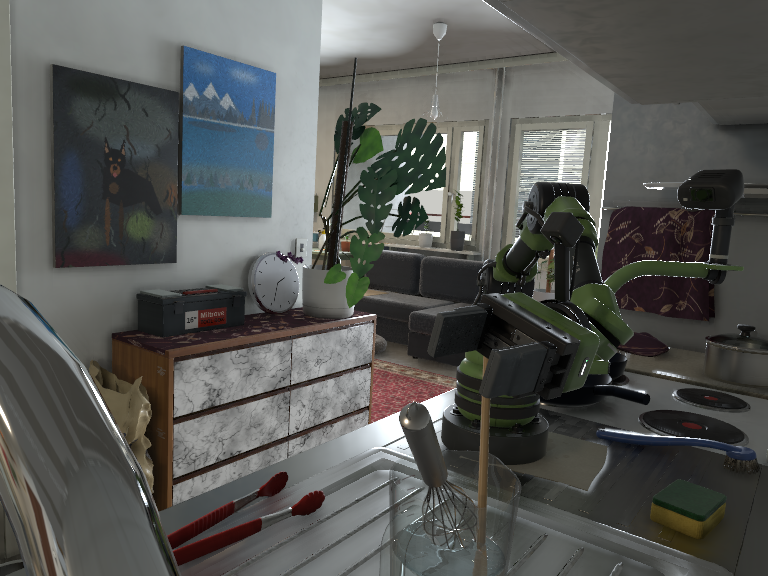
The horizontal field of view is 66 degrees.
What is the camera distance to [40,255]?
203.9cm

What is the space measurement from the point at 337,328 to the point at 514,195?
3.530 metres

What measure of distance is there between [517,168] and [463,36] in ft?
4.555

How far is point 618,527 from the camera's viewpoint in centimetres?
75.4

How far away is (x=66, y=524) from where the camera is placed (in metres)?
0.099

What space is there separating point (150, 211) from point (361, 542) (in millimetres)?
1965

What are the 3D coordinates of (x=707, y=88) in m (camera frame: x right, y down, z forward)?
(0.499, -0.308, 0.906)

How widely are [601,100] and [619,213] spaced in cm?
378.5

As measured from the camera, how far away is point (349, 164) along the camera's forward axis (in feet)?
9.331

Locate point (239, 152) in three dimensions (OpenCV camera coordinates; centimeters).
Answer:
(-64.9, -60.9, 264.0)

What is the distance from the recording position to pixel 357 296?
8.548ft

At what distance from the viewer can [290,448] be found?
2615 millimetres

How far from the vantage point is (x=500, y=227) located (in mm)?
5887

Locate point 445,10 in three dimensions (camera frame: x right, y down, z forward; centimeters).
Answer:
(45.6, -205.7, 435.7)

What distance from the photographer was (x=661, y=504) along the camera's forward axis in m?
0.763

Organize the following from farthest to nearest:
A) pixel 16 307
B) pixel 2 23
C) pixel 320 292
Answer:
pixel 320 292, pixel 2 23, pixel 16 307

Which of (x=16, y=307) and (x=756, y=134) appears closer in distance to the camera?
(x=16, y=307)

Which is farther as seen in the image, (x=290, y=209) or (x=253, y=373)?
(x=290, y=209)

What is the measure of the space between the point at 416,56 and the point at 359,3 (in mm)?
1468

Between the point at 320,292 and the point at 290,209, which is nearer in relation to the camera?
the point at 320,292

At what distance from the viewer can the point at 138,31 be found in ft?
7.283

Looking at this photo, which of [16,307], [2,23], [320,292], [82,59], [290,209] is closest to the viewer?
[16,307]

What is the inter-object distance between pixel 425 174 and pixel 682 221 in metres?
1.077
